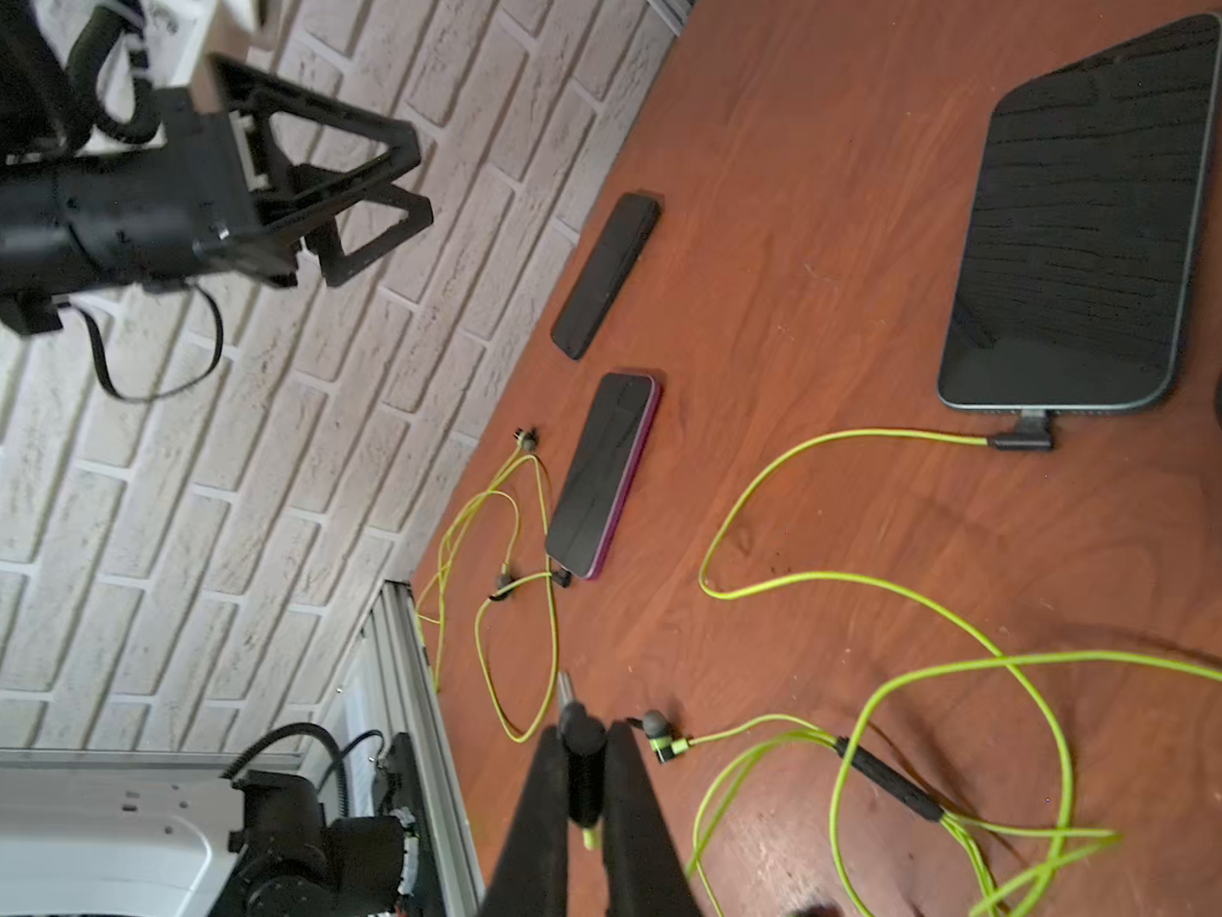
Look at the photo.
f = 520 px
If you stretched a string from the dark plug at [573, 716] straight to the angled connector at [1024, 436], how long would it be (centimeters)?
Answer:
roughly 20.2 cm
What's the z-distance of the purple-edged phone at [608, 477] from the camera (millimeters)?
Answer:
roughly 377 mm
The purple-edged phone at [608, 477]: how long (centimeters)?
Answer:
roughly 14.6 cm
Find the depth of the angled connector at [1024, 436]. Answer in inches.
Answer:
roughly 7.7 in
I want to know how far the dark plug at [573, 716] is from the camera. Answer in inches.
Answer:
roughly 3.5 in
